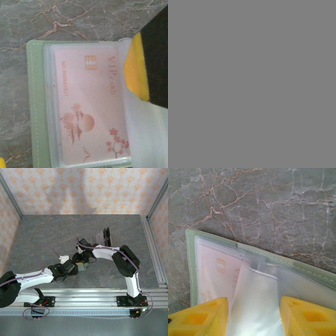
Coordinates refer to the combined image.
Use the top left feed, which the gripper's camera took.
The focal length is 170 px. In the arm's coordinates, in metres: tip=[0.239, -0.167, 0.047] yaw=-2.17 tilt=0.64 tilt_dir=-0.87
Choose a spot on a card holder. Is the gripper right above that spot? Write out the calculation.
Card holder: pixel (38, 124)
Going straight down, the gripper lands at: (80, 154)
Gap right in the image ~ -0.030 m
Gap up in the image ~ 0.022 m
Image right, in the arm's axes = (cos(yaw), sin(yaw)) = (cos(-2.17), sin(-2.17)) = (-0.564, -0.826)
Image up, in the arm's axes = (-sin(yaw), cos(yaw)) = (0.826, -0.564)
Move = gap right * image right + gap up * image up = -0.030 * (-0.564, -0.826) + 0.022 * (0.826, -0.564) = (0.035, 0.012) m
Goal = tip + move = (0.239, -0.167) + (0.035, 0.012) = (0.274, -0.155) m
Distance to move = sqrt(0.035**2 + 0.012**2) = 0.037 m
Lined up (within 0.02 m)? 0.037 >= 0.02, so no
